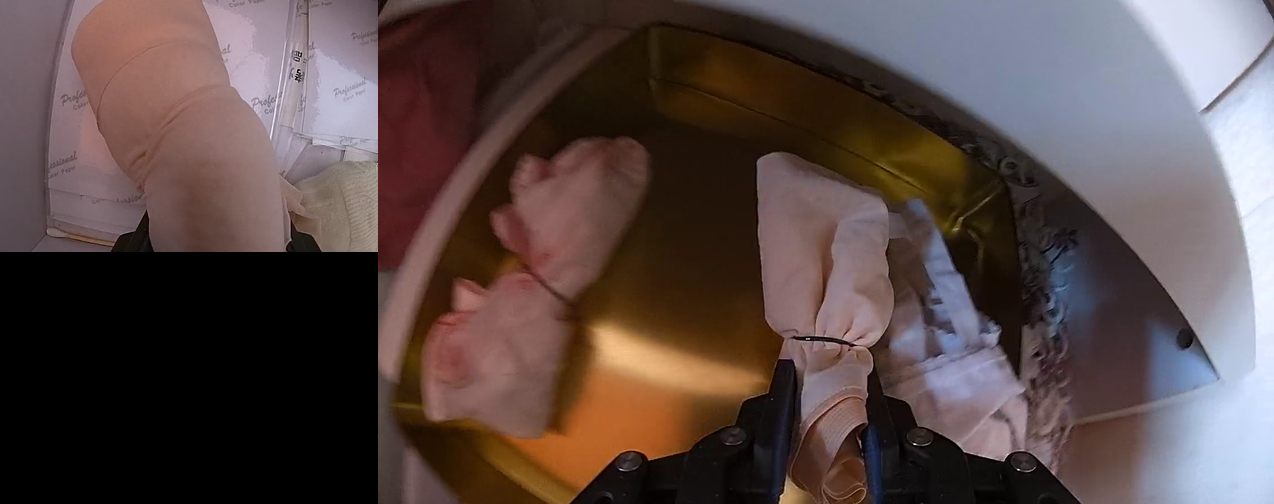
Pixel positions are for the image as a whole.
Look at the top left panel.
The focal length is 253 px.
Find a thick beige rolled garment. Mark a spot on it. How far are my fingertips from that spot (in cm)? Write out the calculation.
Where the fingertips would meet: pixel (215, 206), depth ≈ 13.1 cm
Thick beige rolled garment: pixel (179, 120), depth ≈ 9.7 cm
Ahead = object depth - fingertip depth = 9.7 - 13.1 = -3.4 cm
Right of the fingertips ≈ -1.4 cm
Down from the fingertips ≈ -4.3 cm
Distance = √(ahead² + right² + down²) = √((-3.4)² + (-1.4)² + (-4.3)²) = 5.7 cm
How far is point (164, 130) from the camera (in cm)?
9.9
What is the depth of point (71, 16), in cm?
13.8
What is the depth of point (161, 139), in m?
0.098
